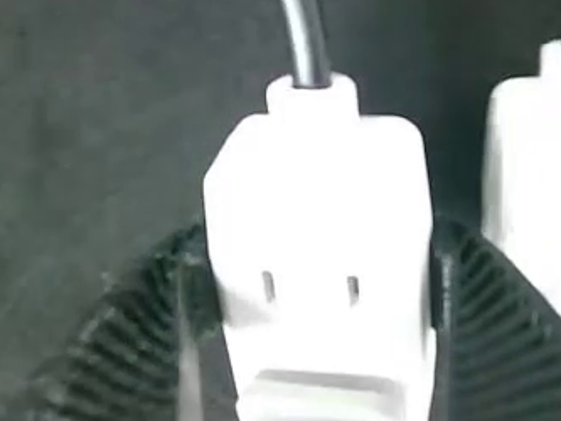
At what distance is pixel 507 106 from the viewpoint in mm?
122

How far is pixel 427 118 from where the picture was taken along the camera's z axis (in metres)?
0.142

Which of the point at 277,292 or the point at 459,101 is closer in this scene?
the point at 277,292

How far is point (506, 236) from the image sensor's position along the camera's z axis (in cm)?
12.6

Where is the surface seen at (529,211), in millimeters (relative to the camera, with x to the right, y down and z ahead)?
(40, 0, 121)

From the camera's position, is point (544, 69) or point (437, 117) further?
point (437, 117)

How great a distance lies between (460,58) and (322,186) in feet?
0.145

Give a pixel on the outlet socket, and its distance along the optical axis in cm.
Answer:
(319,192), 11.1 cm

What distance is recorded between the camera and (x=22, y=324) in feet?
0.582

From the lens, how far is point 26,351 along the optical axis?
0.181 metres

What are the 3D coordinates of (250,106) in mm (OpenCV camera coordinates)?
(-6, -20, 146)

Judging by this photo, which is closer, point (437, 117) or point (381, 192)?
point (381, 192)

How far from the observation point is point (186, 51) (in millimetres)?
142

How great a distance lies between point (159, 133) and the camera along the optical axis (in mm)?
151

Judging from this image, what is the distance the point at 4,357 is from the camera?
0.183m

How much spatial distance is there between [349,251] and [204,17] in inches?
2.13

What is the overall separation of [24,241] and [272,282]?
7.1cm
